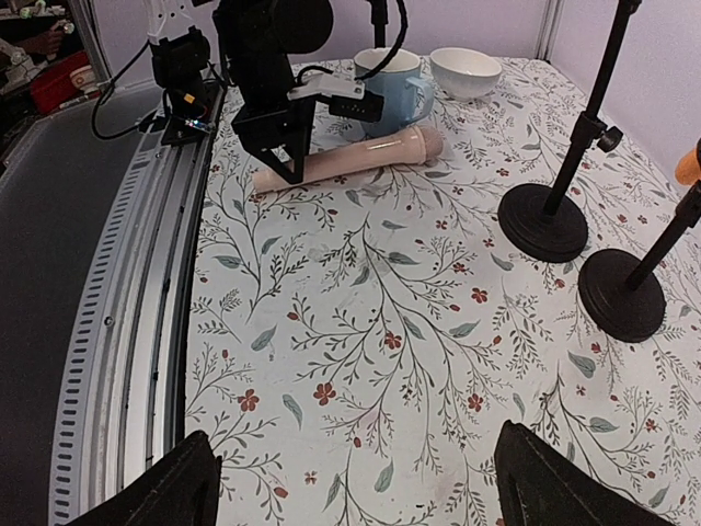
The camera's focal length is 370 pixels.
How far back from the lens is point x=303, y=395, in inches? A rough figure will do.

11in

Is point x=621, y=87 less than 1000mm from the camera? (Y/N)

Y

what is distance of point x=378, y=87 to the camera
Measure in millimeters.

410mm

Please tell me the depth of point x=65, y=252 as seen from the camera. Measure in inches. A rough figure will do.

15in

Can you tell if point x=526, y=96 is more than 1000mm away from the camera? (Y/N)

N

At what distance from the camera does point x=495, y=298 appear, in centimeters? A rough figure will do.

34cm

